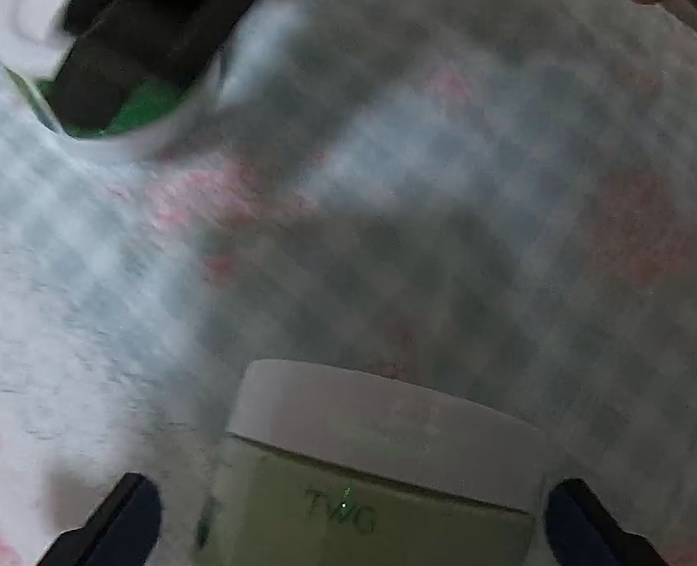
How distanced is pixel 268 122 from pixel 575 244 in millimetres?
104

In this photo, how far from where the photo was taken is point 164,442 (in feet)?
0.422

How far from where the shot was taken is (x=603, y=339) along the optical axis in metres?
0.141

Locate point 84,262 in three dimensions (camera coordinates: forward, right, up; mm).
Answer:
(141, -81, 8)

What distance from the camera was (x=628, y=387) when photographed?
13.8cm

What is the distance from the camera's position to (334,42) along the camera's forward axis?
163 mm

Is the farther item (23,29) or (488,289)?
(488,289)

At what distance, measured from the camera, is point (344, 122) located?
156 mm

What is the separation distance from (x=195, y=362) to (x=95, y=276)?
43 mm

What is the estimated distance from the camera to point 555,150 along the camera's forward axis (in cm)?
15.9

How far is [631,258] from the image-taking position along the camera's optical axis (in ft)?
0.491

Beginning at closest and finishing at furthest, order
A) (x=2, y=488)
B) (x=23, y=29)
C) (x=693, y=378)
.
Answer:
(x=23, y=29) < (x=2, y=488) < (x=693, y=378)

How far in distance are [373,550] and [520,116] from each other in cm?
14.6

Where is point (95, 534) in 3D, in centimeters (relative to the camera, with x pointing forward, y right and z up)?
(7.9, -4.9, -4.6)

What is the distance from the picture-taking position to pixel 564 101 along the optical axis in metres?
0.166

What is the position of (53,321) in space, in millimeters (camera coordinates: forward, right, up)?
(136, -90, -9)

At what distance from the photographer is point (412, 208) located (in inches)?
5.90

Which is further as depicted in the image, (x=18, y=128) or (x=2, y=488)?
(x=18, y=128)

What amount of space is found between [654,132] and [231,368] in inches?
6.97

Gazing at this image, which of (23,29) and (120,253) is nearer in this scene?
(23,29)

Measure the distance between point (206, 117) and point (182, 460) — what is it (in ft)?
0.349

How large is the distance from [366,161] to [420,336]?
5.6cm

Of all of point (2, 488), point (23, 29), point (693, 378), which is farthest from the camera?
point (693, 378)
